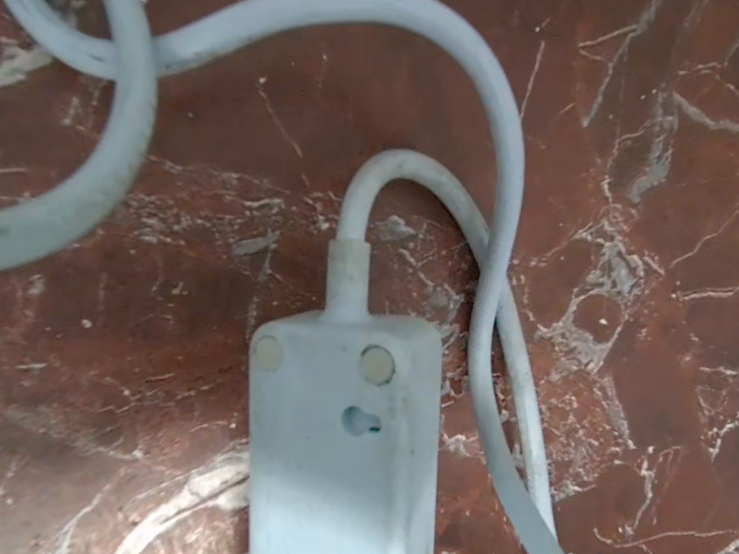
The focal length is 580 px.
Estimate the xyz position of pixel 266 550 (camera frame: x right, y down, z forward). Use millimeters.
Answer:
(-27, 66, 144)

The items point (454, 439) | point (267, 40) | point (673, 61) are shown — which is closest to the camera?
point (267, 40)

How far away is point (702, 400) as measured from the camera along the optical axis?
0.22 metres

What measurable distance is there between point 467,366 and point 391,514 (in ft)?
0.21

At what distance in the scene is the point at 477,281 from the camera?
0.612 ft

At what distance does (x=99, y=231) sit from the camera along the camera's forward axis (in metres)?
0.15

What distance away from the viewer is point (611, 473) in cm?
20.8

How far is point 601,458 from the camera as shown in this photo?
206 millimetres

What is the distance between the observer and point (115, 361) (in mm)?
152

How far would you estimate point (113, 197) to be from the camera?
0.10 m

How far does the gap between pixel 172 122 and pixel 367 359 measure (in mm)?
77

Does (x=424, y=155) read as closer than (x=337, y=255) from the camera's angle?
No

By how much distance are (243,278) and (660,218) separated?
0.491ft

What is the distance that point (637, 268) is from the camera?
8.19 inches

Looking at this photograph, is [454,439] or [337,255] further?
[454,439]

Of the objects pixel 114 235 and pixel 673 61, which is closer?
pixel 114 235

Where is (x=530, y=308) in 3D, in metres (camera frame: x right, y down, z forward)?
(0.055, 0.011, 0.194)

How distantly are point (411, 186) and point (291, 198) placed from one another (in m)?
0.04

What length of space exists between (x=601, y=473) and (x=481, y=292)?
0.09 meters

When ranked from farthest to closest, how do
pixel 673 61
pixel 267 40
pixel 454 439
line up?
1. pixel 673 61
2. pixel 454 439
3. pixel 267 40

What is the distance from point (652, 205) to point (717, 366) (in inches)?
2.73

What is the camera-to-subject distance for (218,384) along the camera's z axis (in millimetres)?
161

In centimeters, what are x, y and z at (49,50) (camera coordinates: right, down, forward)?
(-6.8, -4.4, 13.2)
